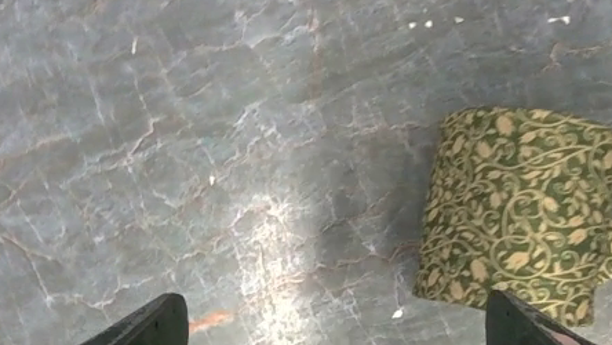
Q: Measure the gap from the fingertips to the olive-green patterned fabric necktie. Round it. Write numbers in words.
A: eight centimetres
